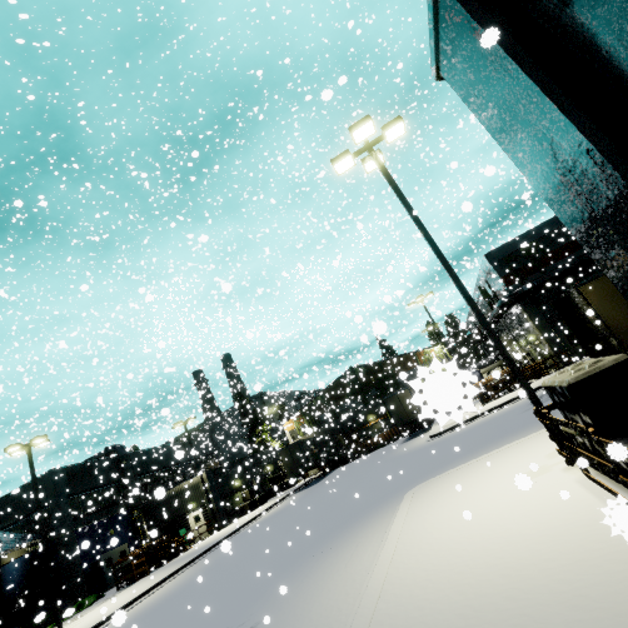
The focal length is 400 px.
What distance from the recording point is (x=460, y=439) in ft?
74.2

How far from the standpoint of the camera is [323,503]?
78.0 feet

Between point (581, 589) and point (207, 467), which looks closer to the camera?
point (581, 589)

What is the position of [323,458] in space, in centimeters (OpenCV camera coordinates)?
(90, 1533, 4410)

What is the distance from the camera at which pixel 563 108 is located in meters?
2.24

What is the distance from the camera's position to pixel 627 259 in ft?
8.23

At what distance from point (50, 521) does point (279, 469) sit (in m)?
25.3

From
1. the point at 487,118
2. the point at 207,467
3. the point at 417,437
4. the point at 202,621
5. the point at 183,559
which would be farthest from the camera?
the point at 207,467

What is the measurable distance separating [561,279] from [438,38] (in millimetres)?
35337

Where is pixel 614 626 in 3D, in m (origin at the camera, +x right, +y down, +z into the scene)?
(2.77, 2.86, 4.01)

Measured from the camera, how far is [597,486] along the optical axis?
24.0 ft

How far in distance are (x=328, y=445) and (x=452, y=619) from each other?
43657 mm

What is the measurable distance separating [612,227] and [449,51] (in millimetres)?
1801

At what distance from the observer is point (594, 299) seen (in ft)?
47.2

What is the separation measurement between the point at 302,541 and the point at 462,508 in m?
8.79

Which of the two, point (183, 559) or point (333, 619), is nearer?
point (333, 619)

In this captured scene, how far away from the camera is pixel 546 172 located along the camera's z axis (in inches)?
110

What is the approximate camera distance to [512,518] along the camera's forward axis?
7.66 meters

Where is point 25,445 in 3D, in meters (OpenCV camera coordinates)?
(-17.13, 7.74, 23.55)

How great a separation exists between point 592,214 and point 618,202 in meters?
0.32

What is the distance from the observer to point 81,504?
34.0 m

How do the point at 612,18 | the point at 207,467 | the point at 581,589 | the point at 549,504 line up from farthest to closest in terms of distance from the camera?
the point at 207,467 > the point at 549,504 > the point at 581,589 > the point at 612,18

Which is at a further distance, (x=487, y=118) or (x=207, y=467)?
(x=207, y=467)
